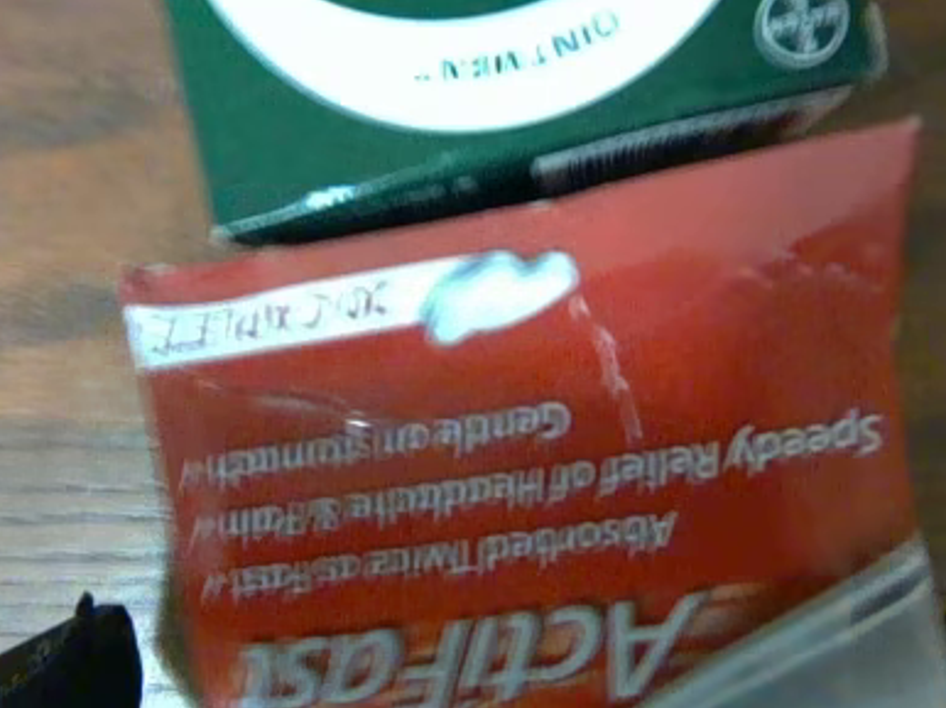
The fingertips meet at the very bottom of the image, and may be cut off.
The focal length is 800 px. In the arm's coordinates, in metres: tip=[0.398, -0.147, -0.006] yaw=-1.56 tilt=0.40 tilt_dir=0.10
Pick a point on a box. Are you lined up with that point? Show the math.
Box: at (425, 84)
Going straight down, the gripper lands at: (527, 677)
Error right in the image ≈ -0.008 m
Error up in the image ≈ 0.063 m
Image right, in the arm's axes = (cos(yaw), sin(yaw)) = (cos(-1.56), sin(-1.56)) = (0.011, -1.000)
Image up, in the arm's axes = (-sin(yaw), cos(yaw)) = (1.000, 0.011)
Move = error right · image right + error up · image up = -0.008 · (0.011, -1.000) + 0.063 · (1.000, 0.011) = (0.063, 0.009) m
Target = tip + move = (0.398, -0.147) + (0.063, 0.009) = (0.461, -0.138) m
Length of the move = √(0.063² + 0.009²) = 0.064 m
Lined up (within 0.02 m)? 0.064 ≥ 0.02, so no
